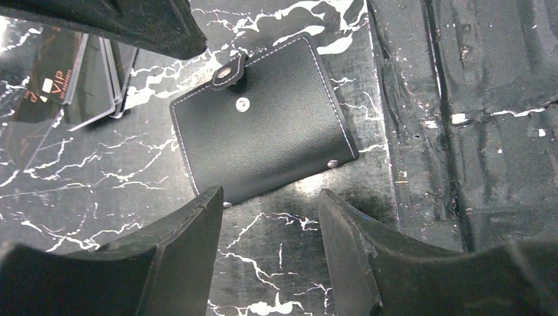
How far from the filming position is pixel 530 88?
5.76 inches

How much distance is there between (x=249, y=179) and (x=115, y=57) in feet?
0.542

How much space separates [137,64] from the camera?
0.758 feet

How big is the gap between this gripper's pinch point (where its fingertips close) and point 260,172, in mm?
25

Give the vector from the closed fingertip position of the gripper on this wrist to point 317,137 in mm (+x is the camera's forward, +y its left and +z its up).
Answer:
(10, -27, 30)

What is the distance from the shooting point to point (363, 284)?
0.253ft

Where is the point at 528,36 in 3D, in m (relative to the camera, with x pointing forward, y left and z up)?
(0.148, -0.134, 0.065)

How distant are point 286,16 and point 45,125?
0.244 m

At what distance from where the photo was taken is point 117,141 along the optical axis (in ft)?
0.766

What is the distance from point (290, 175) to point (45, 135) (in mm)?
243

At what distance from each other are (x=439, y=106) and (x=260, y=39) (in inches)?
4.82

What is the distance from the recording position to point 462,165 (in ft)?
0.514

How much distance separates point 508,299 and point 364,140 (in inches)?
5.55

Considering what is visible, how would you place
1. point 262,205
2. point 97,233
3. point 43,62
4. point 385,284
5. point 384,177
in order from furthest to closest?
point 43,62, point 97,233, point 262,205, point 384,177, point 385,284

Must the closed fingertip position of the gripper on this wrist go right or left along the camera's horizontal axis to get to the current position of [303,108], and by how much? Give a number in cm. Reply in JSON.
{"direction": "right", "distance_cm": 1.9}

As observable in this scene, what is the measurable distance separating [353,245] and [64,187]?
26.8 cm

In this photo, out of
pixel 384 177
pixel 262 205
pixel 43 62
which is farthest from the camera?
pixel 43 62

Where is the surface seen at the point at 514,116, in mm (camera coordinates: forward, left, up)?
(148, -127, 23)

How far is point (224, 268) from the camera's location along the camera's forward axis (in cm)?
19.6

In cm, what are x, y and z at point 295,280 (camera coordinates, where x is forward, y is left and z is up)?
(17.9, -1.4, -7.5)

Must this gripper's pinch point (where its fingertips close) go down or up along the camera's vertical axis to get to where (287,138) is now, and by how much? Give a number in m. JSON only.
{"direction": "up", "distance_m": 0.030}

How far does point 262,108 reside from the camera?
0.557ft

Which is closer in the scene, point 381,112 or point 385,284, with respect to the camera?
point 385,284

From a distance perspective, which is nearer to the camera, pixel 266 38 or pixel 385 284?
pixel 385 284

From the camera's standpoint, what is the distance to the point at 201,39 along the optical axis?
124 millimetres

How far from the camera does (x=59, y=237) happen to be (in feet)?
0.820

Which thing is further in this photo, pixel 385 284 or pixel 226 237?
pixel 226 237
